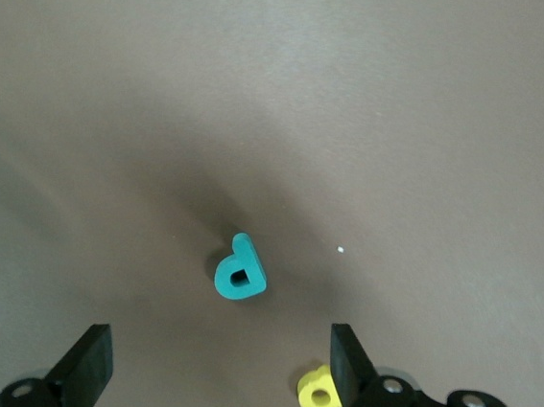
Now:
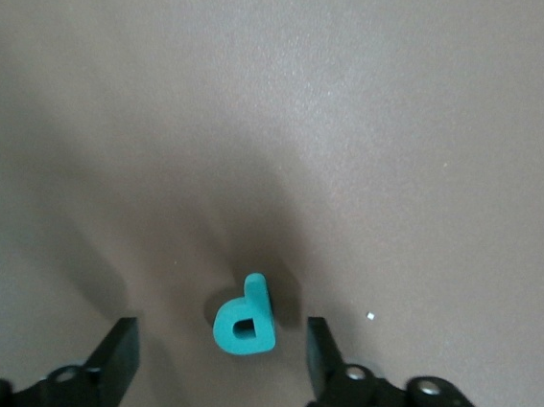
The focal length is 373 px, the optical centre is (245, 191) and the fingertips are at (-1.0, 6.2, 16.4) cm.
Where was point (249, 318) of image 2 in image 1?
[242, 269]
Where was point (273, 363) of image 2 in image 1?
[270, 301]
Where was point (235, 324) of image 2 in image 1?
[231, 275]
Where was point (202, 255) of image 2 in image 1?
[195, 226]
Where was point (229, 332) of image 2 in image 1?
[228, 283]
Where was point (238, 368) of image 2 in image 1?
[241, 309]
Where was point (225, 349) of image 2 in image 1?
[227, 296]
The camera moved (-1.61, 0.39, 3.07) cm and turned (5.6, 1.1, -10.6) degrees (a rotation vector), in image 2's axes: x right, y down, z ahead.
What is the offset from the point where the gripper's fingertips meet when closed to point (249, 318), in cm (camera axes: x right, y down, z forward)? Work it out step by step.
In image 1: (242, 269)
Lens distortion: small
Without the rotation = (242, 269) rotated by (-5.6, -1.1, 10.6) degrees = (217, 305)
Parallax in x = 217 - 249 = -32 px
Pixels from centre = 217 - 245 = -28 px
Depth = (focal length * move right - pixels from centre * move ahead) / parallax = (373 * (-1.61) - (-28) * 3.07) / (-32) = (-600.53 - (-85.96)) / (-32) = -514.57 / (-32) = 16.1 cm
Right of the camera = (x - centre x) * depth / focal length = (249 - 245) * 16.1 / 373 = 0.2 cm
Down from the camera = (y - centre y) * depth / focal length = (318 - 191) * 16.1 / 373 = 5.5 cm
Offset = (right, down, depth) - fingertips = (0.2, 5.5, 16.1) - (-1.0, 6.2, 16.4) = (1.2, -0.7, -0.3) cm
Between the fingers? yes
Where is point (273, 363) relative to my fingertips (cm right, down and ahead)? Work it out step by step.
In image 1: (270, 301)
Lens distortion: small
Without the rotation = (270, 301) rotated by (-5.6, -1.1, 10.6) degrees = (239, 344)
Parallax in x = 239 - 273 = -34 px
Pixels from centre = 239 - 245 = -6 px
Depth = (focal length * move right - pixels from centre * move ahead) / parallax = (373 * (-1.61) - (-6) * 3.07) / (-34) = (-600.53 - (-18.42)) / (-34) = -582.11 / (-34) = 17.1 cm
Right of the camera = (x - centre x) * depth / focal length = (273 - 245) * 17.1 / 373 = 1.3 cm
Down from the camera = (y - centre y) * depth / focal length = (363 - 191) * 17.1 / 373 = 7.9 cm
Offset = (right, down, depth) - fingertips = (1.3, 7.9, 17.1) - (-1.0, 6.2, 16.4) = (2.3, 1.7, 0.7) cm
Between the fingers? no
